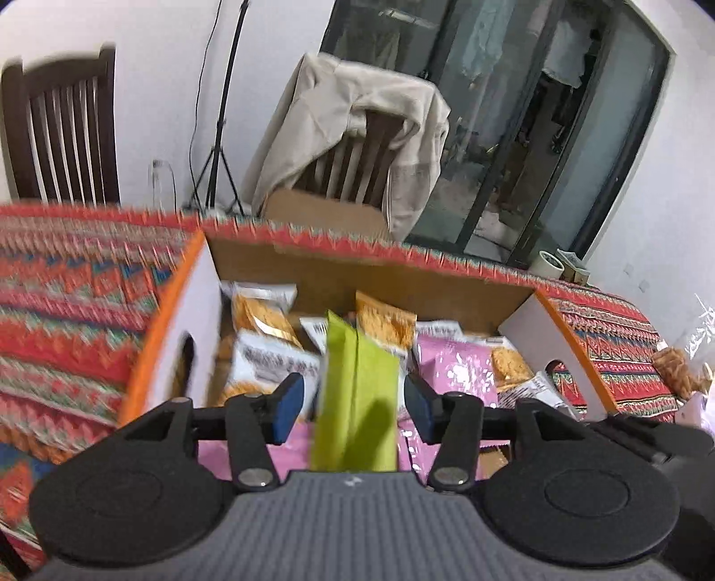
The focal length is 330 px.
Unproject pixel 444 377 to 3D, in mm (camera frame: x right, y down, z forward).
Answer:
(66, 59, 238)

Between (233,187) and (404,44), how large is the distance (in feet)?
3.85

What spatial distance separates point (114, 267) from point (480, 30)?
7.398 ft

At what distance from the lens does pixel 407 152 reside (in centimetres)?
95.7

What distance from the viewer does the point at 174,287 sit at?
18.1 centimetres

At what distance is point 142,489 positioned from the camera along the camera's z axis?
47 millimetres

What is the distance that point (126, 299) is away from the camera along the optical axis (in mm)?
245

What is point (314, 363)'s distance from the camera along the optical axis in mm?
198

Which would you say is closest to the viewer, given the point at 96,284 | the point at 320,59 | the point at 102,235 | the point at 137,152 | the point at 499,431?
the point at 499,431

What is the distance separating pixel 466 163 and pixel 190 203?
1.62 meters

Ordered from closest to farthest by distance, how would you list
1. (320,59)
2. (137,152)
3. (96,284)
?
(96,284) < (320,59) < (137,152)

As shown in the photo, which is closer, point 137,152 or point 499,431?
point 499,431

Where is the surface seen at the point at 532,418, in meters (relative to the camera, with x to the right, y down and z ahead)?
(0.050, 0.034, 0.080)

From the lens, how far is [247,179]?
3.373 feet

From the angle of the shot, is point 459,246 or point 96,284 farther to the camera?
point 459,246

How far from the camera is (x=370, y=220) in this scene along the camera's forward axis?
3.305 ft

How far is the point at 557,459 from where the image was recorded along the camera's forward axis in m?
0.06

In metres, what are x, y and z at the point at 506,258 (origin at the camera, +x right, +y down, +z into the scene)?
(1.118, -0.298, 2.282)

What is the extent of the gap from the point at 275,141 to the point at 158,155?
56.7 centimetres

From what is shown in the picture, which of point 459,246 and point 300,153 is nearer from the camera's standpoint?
point 300,153

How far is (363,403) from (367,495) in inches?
4.37

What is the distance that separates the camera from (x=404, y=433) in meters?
0.19

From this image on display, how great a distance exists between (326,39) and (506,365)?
1.65 meters
